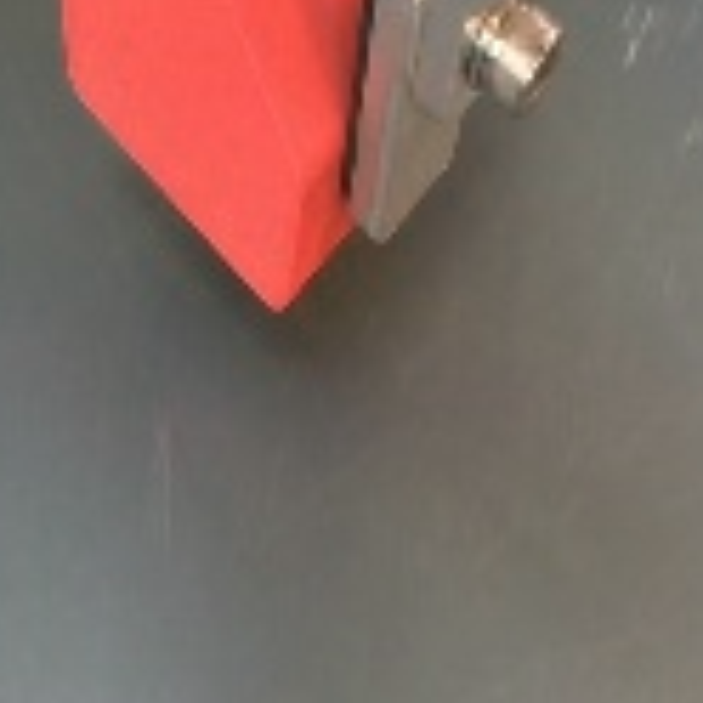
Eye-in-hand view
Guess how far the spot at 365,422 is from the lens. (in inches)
6
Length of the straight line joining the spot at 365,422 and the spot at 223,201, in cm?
4
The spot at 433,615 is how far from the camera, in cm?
15
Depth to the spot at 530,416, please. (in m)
0.17
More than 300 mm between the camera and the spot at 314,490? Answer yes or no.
no
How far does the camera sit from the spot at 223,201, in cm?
14
